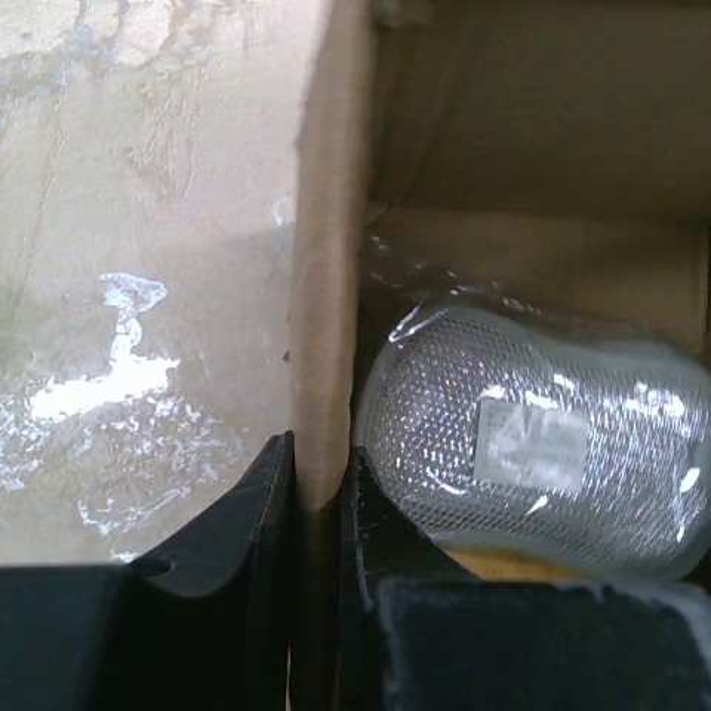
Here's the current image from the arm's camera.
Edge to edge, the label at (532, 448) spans 0.041 m.
